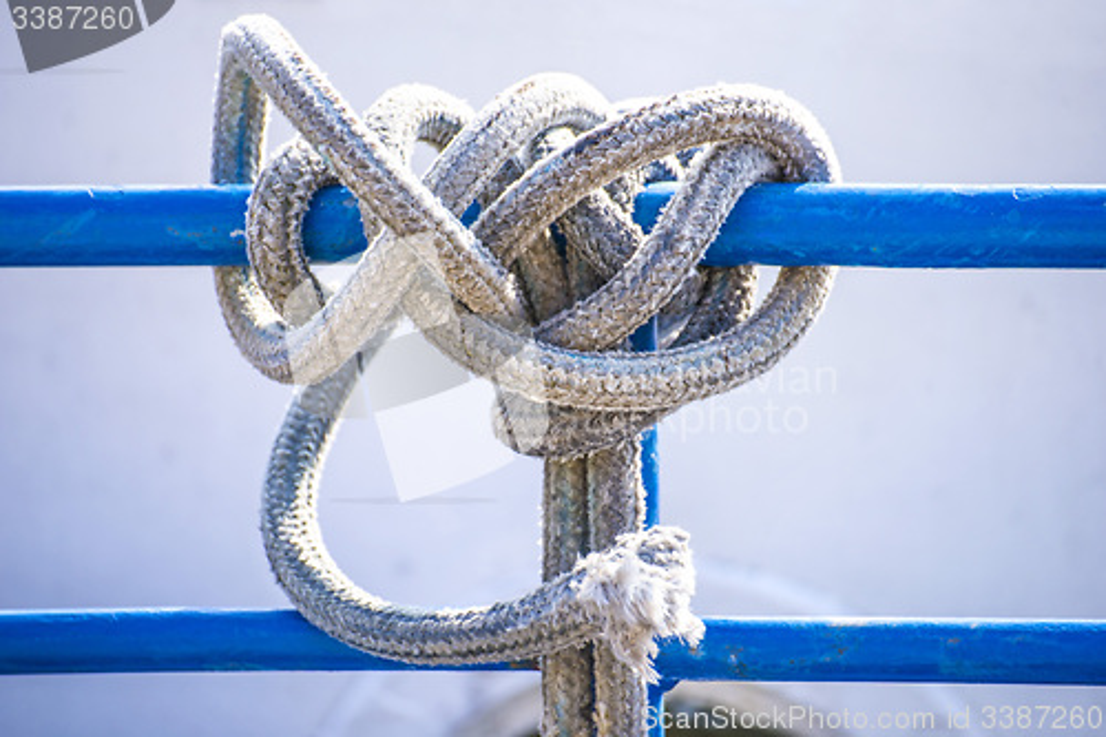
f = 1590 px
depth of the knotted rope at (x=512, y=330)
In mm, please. 921 mm
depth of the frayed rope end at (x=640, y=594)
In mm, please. 874 mm
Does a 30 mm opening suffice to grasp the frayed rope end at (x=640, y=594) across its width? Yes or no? no
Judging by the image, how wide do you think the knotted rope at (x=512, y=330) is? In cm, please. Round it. 35 cm
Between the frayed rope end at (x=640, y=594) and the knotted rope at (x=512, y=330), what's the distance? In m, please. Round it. 0.17 m
